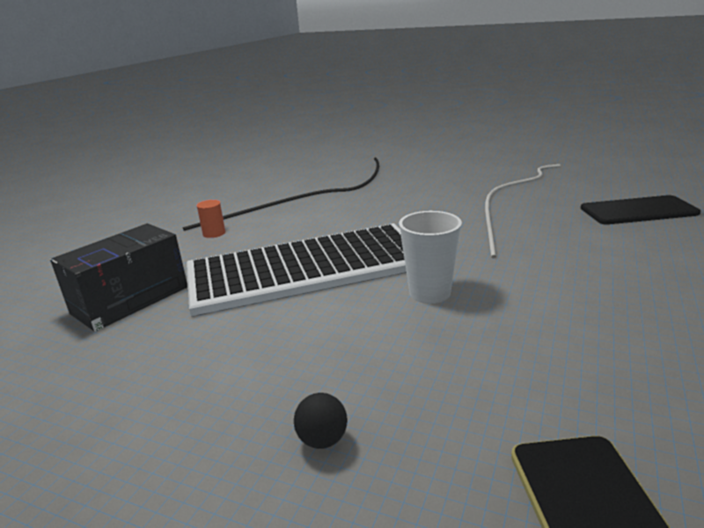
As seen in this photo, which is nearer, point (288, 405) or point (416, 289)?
point (288, 405)

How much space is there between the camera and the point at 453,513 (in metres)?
0.37

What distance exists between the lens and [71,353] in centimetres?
56.7

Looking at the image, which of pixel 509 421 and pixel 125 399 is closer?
pixel 509 421

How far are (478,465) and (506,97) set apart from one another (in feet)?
4.87

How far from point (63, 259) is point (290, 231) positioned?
322 millimetres

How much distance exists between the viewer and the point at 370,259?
2.240ft

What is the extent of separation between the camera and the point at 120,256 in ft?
1.97

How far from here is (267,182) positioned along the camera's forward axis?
1.05m

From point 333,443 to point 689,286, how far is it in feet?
1.50

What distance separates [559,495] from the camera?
0.36m

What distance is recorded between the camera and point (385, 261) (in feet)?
2.21

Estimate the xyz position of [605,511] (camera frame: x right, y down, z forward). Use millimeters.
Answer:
(166, 162, 350)

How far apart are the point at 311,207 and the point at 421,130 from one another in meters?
0.56

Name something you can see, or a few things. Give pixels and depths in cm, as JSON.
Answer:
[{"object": "cylinder", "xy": [211, 218], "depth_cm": 80.7}, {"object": "ball", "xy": [320, 421], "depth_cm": 40.3}, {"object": "phone", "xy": [639, 209], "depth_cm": 79.0}, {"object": "box", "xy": [120, 275], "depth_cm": 60.7}]

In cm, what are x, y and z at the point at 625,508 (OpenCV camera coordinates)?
(18.0, 16.1, 35.1)

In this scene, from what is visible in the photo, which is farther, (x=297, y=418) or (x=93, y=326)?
(x=93, y=326)

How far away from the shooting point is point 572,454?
394 millimetres
